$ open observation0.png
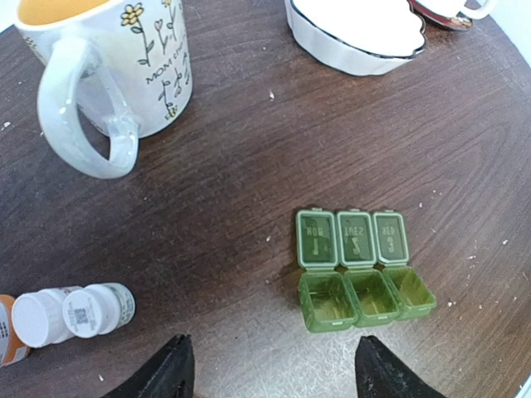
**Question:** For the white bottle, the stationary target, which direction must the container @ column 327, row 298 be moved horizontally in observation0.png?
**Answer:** Left.

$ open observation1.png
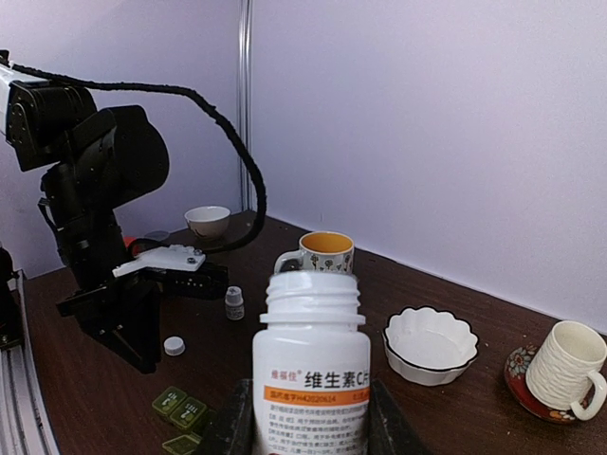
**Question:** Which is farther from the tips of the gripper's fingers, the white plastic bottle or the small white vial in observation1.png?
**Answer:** The small white vial.

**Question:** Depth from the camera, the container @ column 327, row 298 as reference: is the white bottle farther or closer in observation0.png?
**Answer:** Closer.

